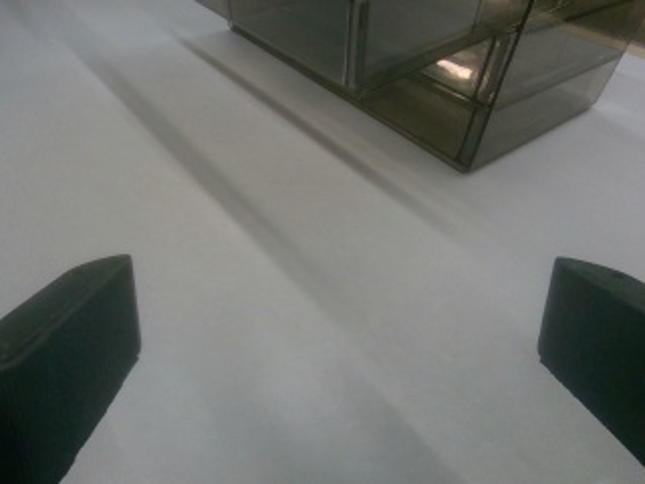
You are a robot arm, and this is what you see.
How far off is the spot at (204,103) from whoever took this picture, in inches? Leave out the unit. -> 10.2
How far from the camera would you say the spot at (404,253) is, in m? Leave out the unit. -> 0.185
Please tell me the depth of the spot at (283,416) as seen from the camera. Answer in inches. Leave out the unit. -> 5.2
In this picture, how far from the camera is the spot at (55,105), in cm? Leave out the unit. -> 24.5
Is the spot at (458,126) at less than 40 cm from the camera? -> yes
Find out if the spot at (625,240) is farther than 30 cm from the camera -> no
